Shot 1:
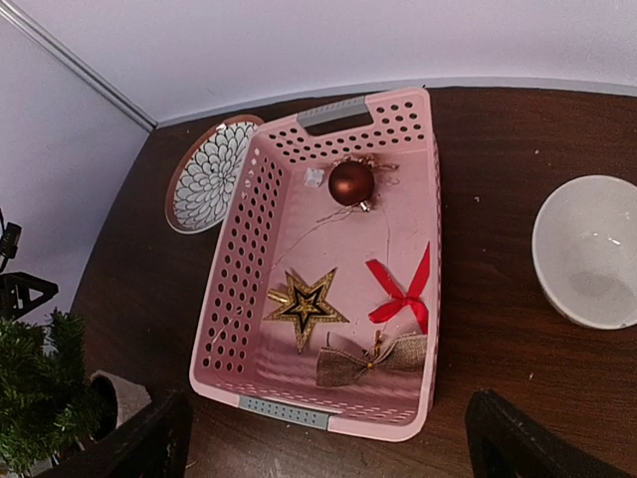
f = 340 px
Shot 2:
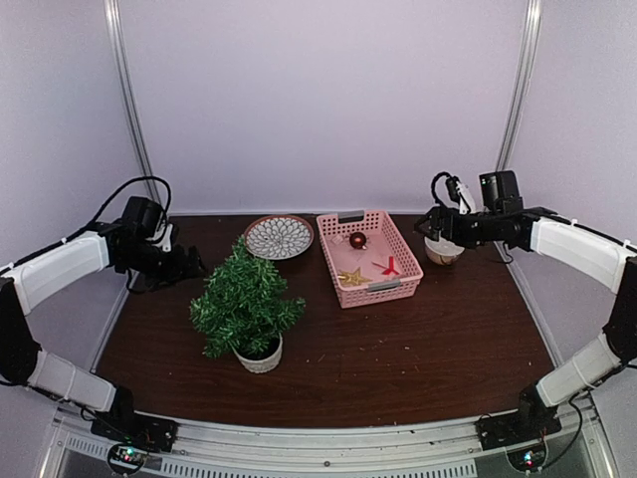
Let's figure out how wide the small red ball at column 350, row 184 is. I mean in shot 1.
4.9cm.
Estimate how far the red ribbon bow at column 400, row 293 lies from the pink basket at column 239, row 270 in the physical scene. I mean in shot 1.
16.4cm.
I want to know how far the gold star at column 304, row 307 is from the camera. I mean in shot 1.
34.3cm.
